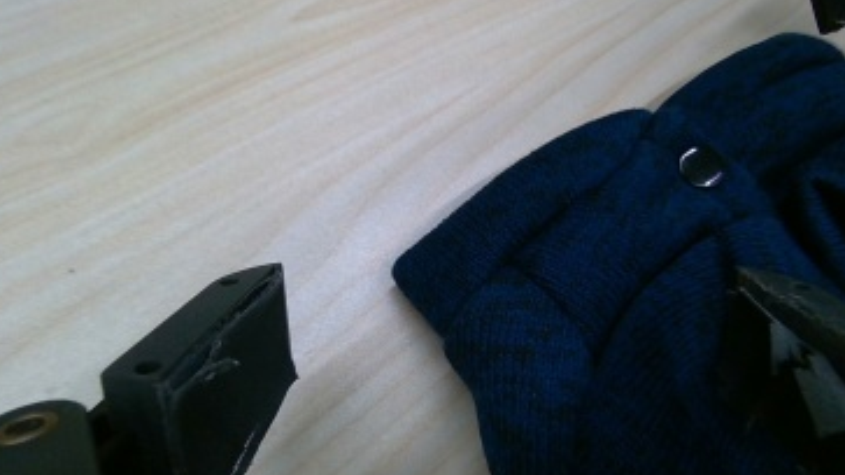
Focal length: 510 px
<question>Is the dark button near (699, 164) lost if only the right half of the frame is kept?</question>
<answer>no</answer>
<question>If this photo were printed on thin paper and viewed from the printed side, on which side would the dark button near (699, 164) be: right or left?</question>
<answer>right</answer>
